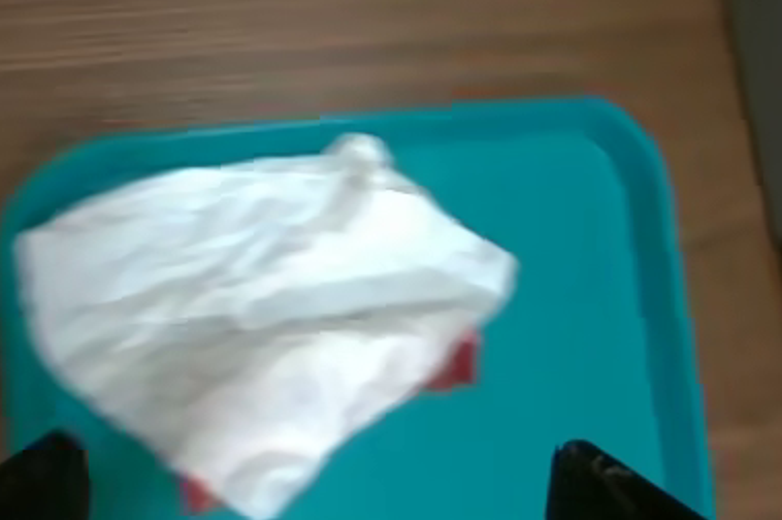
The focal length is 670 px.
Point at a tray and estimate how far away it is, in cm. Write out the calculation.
Position in the image: (417, 514)
Edges: (6, 395), (690, 332)
Size in the image = √((690 - 6)² + (395 - 332)²) = 687 px
Actual size ≈ 30.7 cm
Depth = focal length · actual size / size in the image = 670 · 30.7 / 687 = 29.9 cm
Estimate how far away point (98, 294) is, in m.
0.260
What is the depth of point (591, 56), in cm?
34.1
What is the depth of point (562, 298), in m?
0.324
